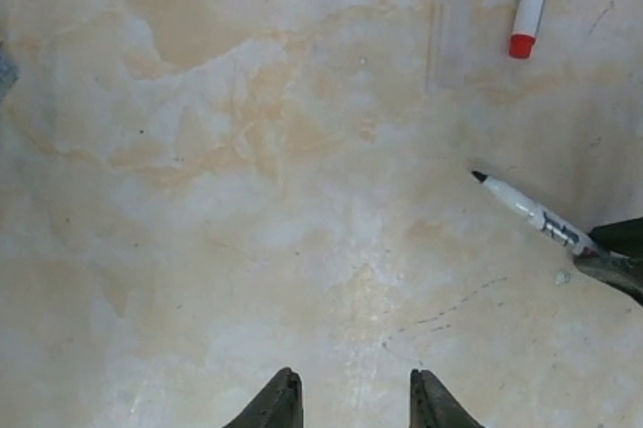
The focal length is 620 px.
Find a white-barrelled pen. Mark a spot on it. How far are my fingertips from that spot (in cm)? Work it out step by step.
Where the fingertips would meet: pixel (357, 387), depth ≈ 14.9 cm
White-barrelled pen: pixel (532, 211), depth ≈ 28.1 cm
Ahead = object depth − fingertip depth = 28.1 − 14.9 = 13.2 cm
Right of the fingertips ≈ 8.1 cm
Down from the fingertips ≈ -6.3 cm
Distance = √(ahead² + right² + down²) = √(13.2² + 8.1² + (-6.3)²) = 16.7 cm
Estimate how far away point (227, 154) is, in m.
0.235
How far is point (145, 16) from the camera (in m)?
0.215
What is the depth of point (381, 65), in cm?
24.8
